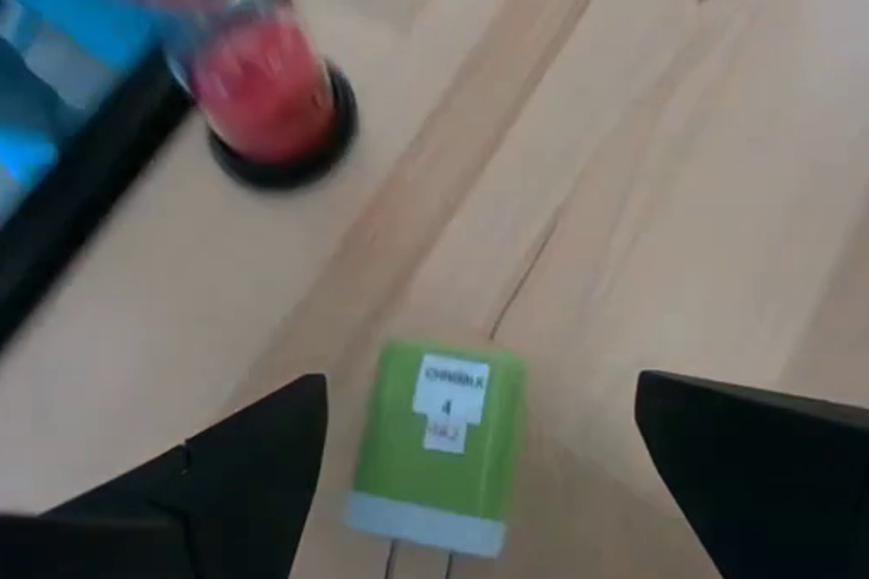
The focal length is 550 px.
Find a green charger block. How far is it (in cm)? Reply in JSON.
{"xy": [430, 496], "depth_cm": 10.8}
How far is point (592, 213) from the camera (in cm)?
15.6
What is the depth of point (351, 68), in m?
0.181
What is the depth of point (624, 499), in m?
0.133
